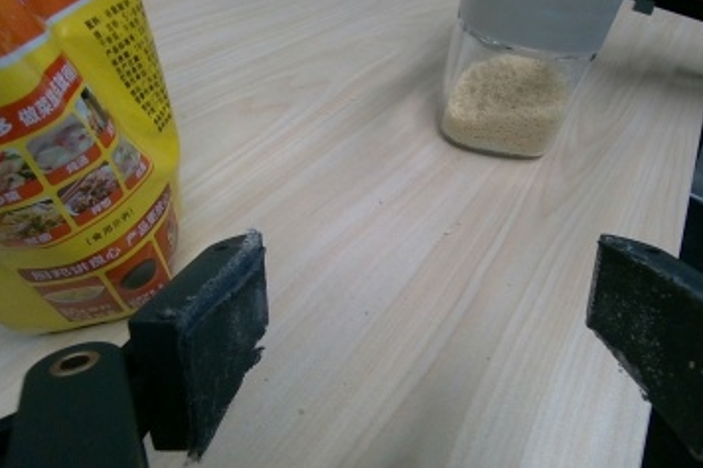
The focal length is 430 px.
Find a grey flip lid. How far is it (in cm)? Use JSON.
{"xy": [555, 22], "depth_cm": 19.6}
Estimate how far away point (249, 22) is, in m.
0.34
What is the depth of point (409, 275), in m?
0.19
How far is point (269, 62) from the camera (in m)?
0.30
